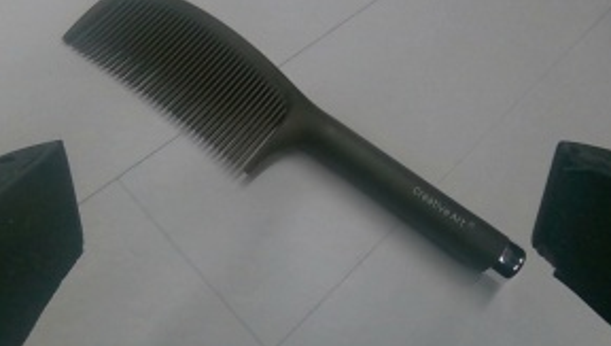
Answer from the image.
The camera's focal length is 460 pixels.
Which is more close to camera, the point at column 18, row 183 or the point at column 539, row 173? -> The point at column 18, row 183
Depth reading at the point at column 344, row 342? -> About 18.0 centimetres
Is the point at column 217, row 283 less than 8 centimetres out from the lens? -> Nope
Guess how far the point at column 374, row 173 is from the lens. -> About 19.7 centimetres
